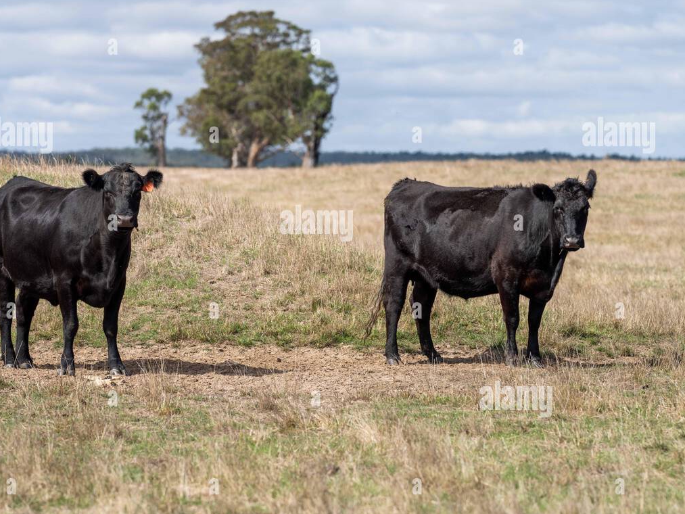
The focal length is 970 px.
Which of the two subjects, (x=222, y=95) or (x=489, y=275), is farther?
(x=222, y=95)

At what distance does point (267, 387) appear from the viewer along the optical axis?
1112 cm

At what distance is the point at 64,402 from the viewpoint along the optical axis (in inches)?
397

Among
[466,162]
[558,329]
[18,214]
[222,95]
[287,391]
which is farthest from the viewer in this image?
[222,95]

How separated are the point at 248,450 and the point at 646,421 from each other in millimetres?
3921

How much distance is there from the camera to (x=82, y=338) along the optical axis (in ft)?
47.2

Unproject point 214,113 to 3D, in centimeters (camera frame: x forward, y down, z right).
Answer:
(7355, -1097, -981)

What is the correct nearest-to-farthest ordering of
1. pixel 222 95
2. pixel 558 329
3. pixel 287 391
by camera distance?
pixel 287 391 → pixel 558 329 → pixel 222 95

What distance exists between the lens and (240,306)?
15752mm

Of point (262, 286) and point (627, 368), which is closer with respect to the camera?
point (627, 368)

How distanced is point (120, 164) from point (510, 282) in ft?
17.7

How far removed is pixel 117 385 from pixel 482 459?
4917 mm

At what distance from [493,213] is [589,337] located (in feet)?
9.99

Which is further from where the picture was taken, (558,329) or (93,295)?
(558,329)

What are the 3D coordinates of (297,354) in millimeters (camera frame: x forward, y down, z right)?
(14116, 1428, -653)

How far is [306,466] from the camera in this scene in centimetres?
780

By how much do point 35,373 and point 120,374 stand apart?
1136 mm

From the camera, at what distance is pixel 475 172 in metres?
49.4

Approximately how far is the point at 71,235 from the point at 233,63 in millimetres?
64530

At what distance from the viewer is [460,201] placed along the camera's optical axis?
14.0 m

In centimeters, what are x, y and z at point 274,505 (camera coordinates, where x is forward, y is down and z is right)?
(683, 176, -48)

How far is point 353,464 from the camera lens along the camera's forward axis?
25.4ft

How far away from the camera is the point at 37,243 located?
40.7ft
